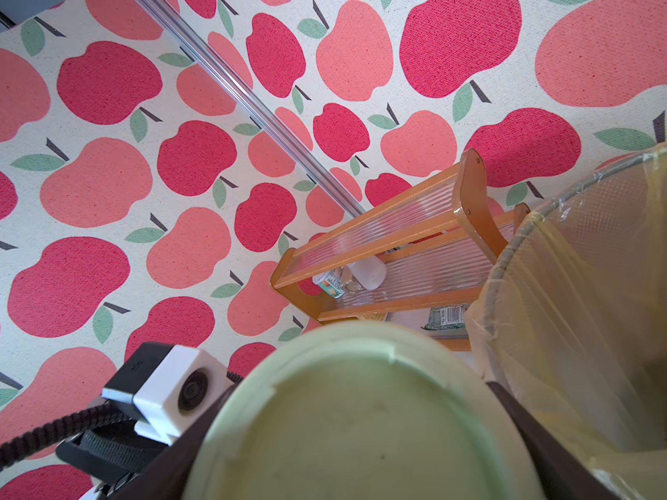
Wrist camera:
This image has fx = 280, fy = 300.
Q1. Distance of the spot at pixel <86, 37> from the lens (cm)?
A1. 62.8 cm

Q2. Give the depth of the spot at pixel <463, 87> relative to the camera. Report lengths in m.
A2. 0.428 m

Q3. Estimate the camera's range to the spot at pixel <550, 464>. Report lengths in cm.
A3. 5.9 cm

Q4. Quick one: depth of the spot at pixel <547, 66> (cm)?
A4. 34.2 cm

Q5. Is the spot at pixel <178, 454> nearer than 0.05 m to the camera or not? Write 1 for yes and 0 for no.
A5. 0

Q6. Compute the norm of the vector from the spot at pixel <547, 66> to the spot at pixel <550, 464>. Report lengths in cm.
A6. 46.2 cm

